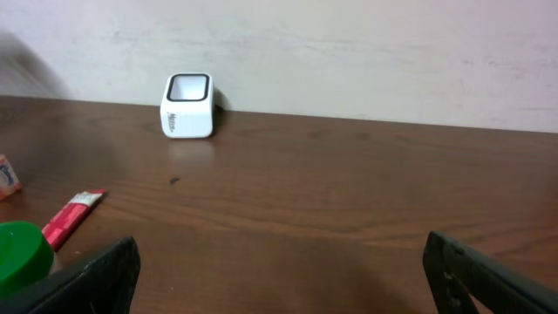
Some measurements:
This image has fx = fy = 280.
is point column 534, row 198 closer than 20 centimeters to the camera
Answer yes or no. no
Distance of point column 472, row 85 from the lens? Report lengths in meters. 0.533 meters
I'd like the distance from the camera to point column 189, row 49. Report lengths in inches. 22.3 inches
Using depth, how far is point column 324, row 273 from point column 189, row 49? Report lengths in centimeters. 49.2 centimeters
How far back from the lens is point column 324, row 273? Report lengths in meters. 0.277 meters
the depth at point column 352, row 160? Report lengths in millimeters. 458 millimeters
